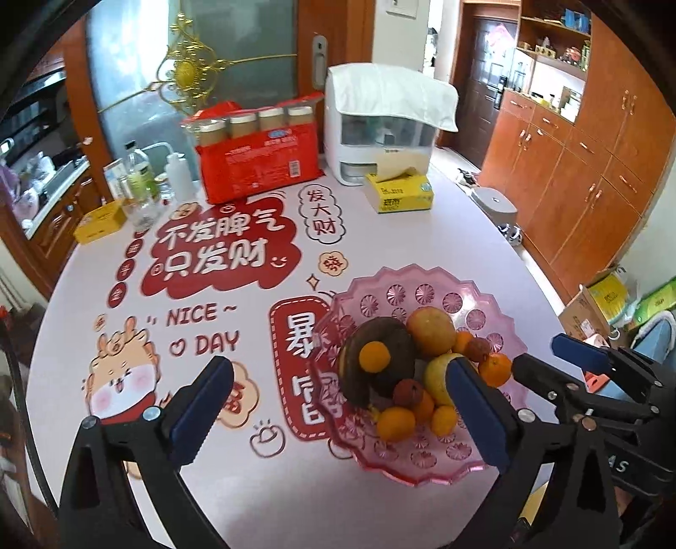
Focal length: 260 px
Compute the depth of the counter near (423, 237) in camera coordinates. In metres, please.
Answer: 0.497 metres
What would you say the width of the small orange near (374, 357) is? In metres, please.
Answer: 0.034 metres
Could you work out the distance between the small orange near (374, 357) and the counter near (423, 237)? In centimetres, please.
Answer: 32.5 centimetres
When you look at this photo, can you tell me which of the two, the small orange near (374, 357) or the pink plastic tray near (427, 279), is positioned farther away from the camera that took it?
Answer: the pink plastic tray
